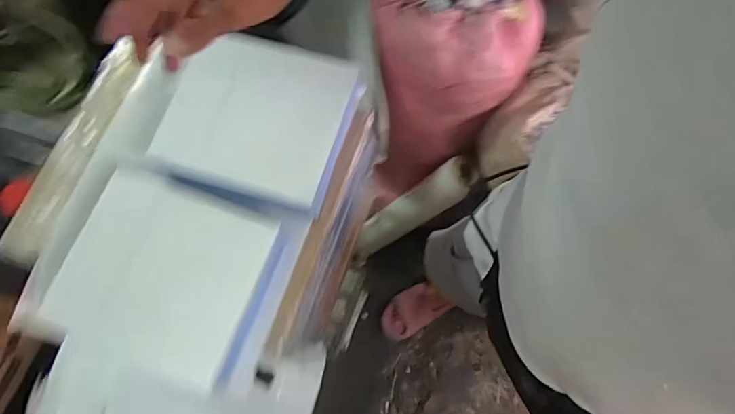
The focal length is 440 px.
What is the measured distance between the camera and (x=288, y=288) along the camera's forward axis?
1.729 ft

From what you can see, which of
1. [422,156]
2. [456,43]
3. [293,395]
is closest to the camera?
[456,43]

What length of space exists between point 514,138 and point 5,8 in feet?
5.617

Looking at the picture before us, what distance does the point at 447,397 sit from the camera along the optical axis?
1357mm

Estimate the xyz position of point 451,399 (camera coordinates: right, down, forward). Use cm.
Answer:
(25.9, 58.9, 135.8)

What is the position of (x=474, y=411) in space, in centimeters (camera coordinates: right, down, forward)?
(32.7, 62.3, 135.0)

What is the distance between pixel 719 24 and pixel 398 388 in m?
1.343

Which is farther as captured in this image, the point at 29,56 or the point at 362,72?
the point at 29,56

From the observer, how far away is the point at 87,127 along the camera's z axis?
584 millimetres

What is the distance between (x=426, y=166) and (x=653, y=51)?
965 mm

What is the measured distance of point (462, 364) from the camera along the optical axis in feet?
4.491

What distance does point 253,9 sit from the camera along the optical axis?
0.332 meters

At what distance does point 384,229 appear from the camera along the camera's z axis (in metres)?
1.199

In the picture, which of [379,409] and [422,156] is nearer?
[422,156]

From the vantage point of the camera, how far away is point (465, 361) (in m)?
1.372

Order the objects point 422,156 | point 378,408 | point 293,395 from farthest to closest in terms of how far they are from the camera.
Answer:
point 378,408 → point 422,156 → point 293,395

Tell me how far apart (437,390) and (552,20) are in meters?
1.063

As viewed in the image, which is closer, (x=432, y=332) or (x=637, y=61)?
(x=637, y=61)

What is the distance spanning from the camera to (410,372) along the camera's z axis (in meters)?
1.365

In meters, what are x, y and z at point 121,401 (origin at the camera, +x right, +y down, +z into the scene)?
(-0.470, 0.370, 0.845)

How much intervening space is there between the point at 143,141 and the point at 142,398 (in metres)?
0.561

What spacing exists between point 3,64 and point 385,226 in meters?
1.479

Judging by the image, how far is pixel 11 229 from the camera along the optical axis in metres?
0.539
